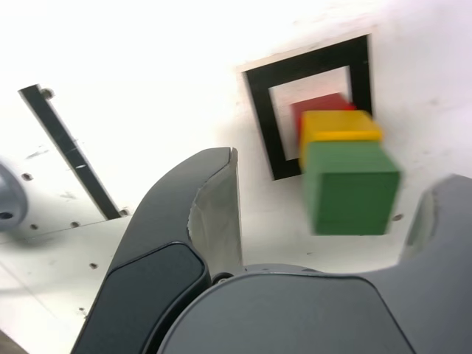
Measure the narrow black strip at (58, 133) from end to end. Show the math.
Real span: about 14.9 cm
Edges: (27, 87), (116, 218)
Span in the image = sqrt((116 - 27)^2 + (218 - 87)^2) = 158 px
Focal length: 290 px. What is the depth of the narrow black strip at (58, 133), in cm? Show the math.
Distance = focal length * real span / span in the image = 290 * 14.9 / 158 = 27.3 cm
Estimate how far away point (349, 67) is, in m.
0.225
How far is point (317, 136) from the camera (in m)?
0.172
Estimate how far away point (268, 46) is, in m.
0.220
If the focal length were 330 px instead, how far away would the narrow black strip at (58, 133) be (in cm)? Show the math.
Distance = focal length * real span / span in the image = 330 * 14.9 / 158 = 31.1 cm
